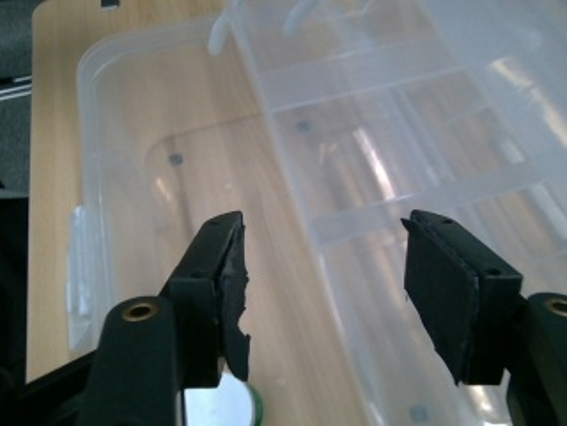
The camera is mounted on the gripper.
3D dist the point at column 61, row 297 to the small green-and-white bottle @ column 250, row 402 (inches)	7.1
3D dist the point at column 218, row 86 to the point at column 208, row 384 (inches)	13.9
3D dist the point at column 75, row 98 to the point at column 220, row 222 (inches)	14.4
